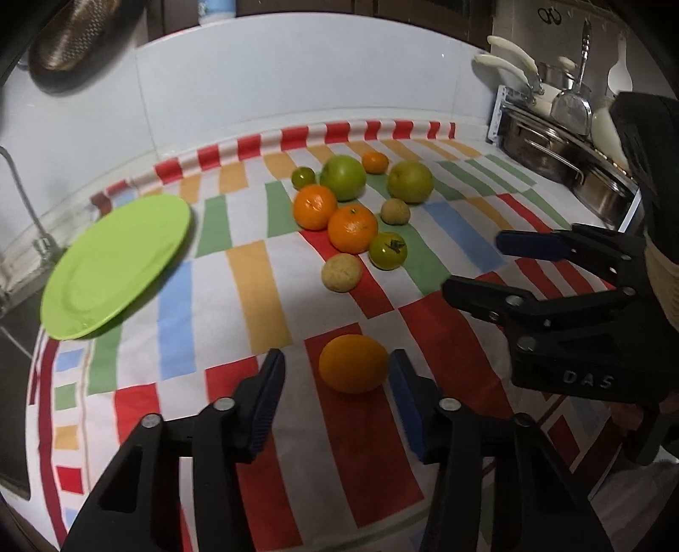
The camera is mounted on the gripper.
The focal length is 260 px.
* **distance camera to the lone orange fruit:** 12.7 centimeters.
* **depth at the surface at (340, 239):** 19.9 centimeters.
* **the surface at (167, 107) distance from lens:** 25.9 centimeters.
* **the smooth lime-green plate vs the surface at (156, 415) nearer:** The surface at (156, 415).
